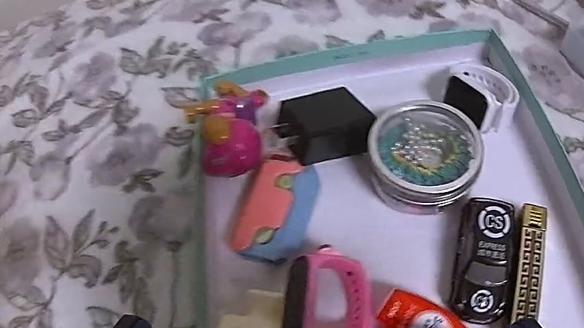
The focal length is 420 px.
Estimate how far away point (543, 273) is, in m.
0.226
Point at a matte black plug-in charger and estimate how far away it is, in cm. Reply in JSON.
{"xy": [321, 125], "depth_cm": 24.6}
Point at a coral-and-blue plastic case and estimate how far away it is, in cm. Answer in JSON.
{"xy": [273, 217], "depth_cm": 24.6}
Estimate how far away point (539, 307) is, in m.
0.217
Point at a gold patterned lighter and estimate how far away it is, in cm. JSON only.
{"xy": [530, 265], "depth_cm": 21.0}
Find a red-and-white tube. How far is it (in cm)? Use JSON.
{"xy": [417, 316], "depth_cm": 20.5}
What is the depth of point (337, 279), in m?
0.244
